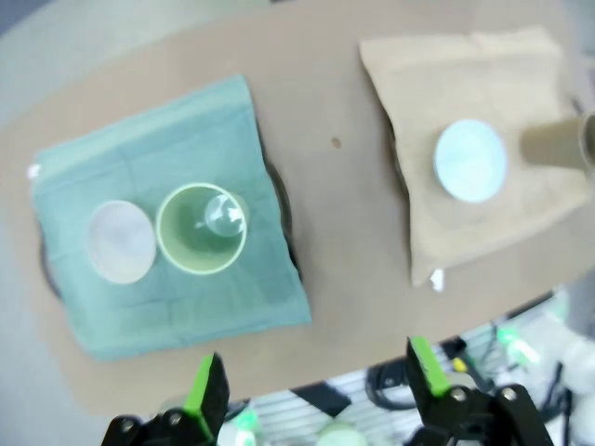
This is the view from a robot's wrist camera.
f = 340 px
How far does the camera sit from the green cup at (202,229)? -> approx. 43.8cm
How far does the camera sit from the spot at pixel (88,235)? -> approx. 41.9cm
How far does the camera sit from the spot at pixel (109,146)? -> approx. 41.1cm
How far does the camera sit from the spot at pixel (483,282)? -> approx. 51.4cm
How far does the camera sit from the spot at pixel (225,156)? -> approx. 44.0cm
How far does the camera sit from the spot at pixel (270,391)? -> approx. 51.9cm
